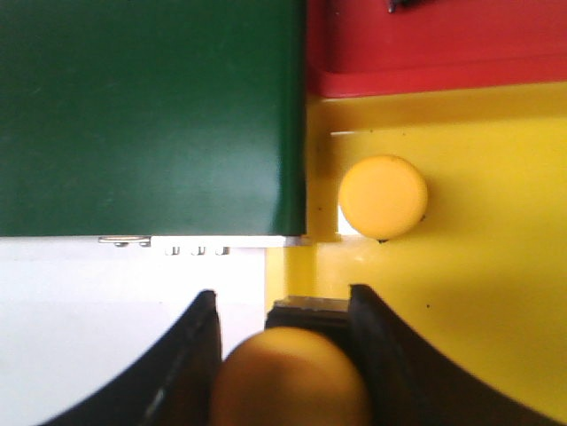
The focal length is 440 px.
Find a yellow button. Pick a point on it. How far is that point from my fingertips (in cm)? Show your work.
Where the fingertips would meet: pixel (291, 322), depth ≈ 11.7 cm
Yellow button: pixel (383, 193), depth ≈ 19.4 cm
Forward = object depth - fingertip depth = 19.4 - 11.7 = 7.7 cm
Right of the fingertips ≈ 4.3 cm
Down from the fingertips ≈ -3.6 cm
Straight-line distance = sqrt(forward^2 + right^2 + down^2) = sqrt(7.7^2 + 4.3^2 + (-3.6)^2) = 9.5 cm
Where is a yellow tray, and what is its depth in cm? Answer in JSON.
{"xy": [475, 279], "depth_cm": 25.0}
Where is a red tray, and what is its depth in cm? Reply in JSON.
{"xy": [436, 44], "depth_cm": 26.1}
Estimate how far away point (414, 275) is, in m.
0.258
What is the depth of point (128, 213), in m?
0.229
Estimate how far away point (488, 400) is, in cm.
6.5
